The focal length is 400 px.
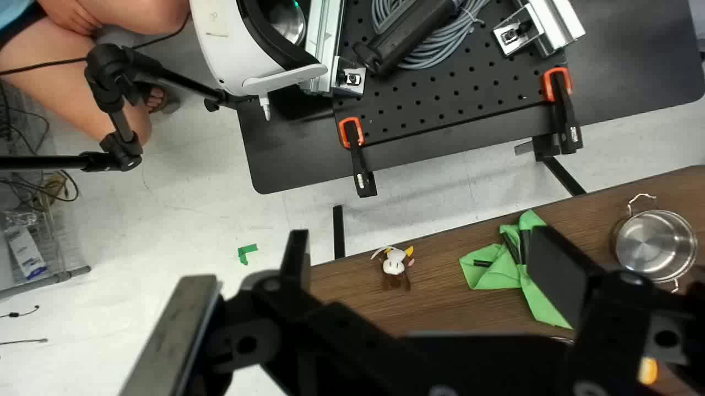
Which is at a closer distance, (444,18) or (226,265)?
(444,18)

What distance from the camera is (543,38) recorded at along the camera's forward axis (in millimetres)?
546

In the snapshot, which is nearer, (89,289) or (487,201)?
(487,201)

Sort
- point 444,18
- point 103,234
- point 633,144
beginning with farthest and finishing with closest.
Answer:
point 103,234
point 633,144
point 444,18

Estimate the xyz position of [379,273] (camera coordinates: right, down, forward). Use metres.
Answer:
(0.044, 0.117, 0.637)

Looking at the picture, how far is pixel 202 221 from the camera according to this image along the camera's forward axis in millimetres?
1449

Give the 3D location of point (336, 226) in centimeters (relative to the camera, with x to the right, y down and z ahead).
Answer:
(-5.0, 9.1, 131.2)

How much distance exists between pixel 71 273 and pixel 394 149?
1.416 meters

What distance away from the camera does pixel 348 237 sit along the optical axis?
4.523 ft

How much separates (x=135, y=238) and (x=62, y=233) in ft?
0.967

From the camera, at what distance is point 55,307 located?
153.8 centimetres

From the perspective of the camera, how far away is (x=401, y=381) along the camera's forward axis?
73 mm

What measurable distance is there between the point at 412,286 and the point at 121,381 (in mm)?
1407

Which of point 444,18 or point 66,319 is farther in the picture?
point 66,319

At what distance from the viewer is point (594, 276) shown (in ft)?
0.387

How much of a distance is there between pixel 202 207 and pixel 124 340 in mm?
589

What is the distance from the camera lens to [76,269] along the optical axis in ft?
4.933

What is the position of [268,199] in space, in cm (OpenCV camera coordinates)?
(-29.1, 0.4, 141.2)

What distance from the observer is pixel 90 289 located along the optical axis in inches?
59.64

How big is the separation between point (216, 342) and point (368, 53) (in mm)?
501

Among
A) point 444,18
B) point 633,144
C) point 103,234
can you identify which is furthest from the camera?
point 103,234

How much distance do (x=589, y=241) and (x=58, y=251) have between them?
1710 millimetres

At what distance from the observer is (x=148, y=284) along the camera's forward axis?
1484 mm
